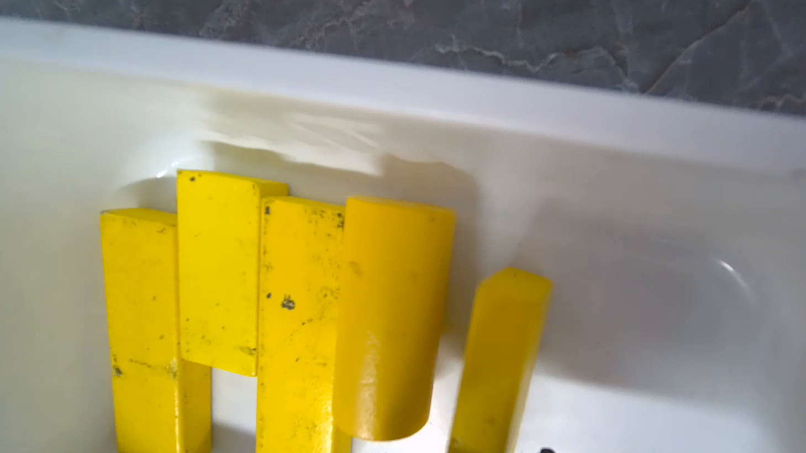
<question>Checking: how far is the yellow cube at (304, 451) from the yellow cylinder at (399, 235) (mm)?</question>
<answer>roughly 80 millimeters</answer>
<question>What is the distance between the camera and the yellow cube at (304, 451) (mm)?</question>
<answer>Looks like 123 millimeters.</answer>
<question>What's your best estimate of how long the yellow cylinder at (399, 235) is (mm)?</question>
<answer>Roughly 60 millimeters at its longest.</answer>
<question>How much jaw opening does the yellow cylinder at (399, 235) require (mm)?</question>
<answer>Something like 28 millimeters.</answer>
